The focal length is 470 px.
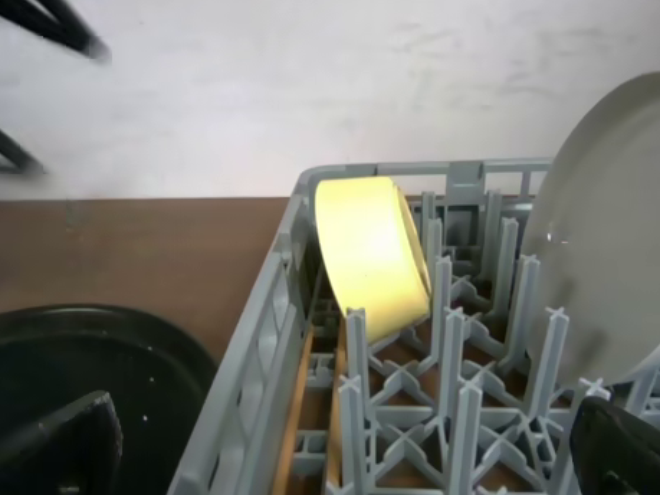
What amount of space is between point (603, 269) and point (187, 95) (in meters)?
0.518

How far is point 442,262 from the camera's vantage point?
0.295 m

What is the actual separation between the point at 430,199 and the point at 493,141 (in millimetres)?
223

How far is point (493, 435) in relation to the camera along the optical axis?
26.5 cm

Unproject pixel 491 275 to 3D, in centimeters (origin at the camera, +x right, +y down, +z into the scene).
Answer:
(14.5, 2.5, 41.7)

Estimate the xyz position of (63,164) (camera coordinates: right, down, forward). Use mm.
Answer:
(-384, -120, 678)

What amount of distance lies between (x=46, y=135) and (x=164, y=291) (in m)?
0.363

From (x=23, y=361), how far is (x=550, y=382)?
39.1 centimetres

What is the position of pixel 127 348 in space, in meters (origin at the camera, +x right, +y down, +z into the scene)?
(-0.164, 0.082, 0.380)

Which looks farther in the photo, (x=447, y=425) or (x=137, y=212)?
(x=137, y=212)

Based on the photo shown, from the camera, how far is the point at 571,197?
33.8cm

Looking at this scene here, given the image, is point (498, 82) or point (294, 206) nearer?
point (294, 206)

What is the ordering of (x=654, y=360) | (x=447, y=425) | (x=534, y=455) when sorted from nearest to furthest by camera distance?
(x=654, y=360)
(x=534, y=455)
(x=447, y=425)

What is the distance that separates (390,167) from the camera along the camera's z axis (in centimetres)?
44.6

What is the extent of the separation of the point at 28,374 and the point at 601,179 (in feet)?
1.465

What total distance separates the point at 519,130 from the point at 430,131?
108mm

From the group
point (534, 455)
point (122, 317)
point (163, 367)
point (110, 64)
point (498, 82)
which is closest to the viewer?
point (534, 455)

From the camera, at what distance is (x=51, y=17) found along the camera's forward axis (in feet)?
0.781

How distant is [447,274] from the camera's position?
29.9cm

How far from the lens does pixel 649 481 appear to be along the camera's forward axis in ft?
0.231

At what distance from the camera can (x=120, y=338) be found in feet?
1.275

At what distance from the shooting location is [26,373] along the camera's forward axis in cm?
36.6

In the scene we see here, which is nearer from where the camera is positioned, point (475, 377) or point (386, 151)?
point (475, 377)
